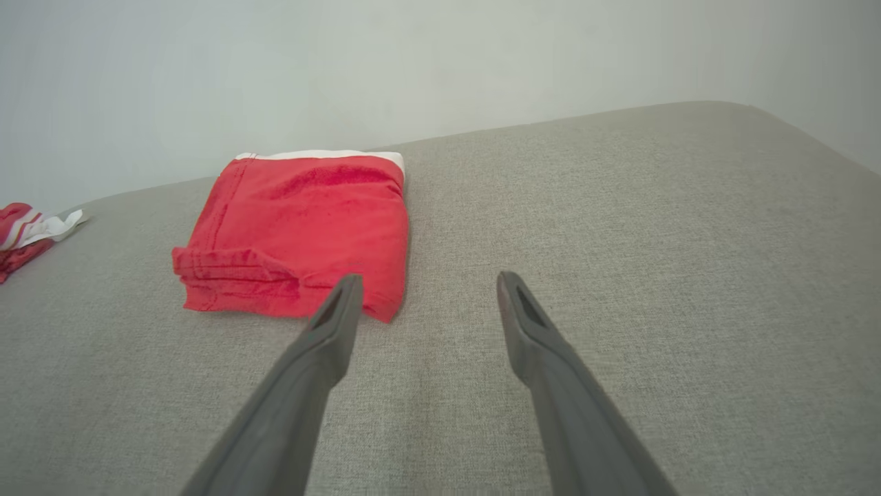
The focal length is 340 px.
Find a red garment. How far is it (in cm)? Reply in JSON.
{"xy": [301, 224], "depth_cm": 24.8}
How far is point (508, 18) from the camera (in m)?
0.46
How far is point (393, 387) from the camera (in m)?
0.19
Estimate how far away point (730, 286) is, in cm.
19.0
